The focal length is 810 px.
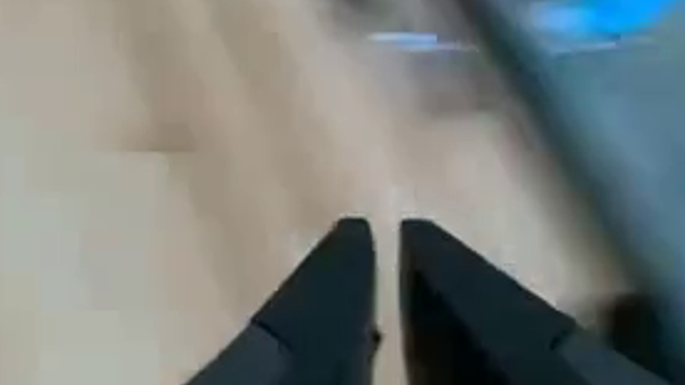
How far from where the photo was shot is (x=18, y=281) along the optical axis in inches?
10.28

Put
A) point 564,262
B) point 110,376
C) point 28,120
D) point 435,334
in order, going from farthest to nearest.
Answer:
point 564,262
point 28,120
point 110,376
point 435,334

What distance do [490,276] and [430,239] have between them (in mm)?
13

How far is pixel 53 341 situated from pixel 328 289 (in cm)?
20.0

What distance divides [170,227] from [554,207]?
0.198m

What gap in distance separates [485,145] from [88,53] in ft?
0.645

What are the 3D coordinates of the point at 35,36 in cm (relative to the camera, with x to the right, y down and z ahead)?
(-12.6, -6.4, 32.1)

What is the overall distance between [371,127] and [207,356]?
14.5 cm

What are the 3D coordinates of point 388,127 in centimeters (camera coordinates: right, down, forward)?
(2.2, -3.1, 38.2)

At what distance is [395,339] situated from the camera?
12.36 inches

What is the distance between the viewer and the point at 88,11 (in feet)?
1.123

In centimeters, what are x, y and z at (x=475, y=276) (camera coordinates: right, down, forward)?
(1.4, 0.9, 8.5)

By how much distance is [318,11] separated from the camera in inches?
16.10

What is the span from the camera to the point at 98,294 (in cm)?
27.1

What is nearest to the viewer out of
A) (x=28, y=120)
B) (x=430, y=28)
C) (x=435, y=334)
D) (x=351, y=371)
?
(x=351, y=371)

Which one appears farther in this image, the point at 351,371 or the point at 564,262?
the point at 564,262

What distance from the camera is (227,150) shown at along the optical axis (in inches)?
13.04

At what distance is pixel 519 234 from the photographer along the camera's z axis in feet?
1.242

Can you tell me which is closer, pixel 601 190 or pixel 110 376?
pixel 110 376

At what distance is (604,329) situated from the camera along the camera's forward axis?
14.48 inches

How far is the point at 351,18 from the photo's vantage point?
0.418 metres

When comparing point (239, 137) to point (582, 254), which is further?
point (582, 254)
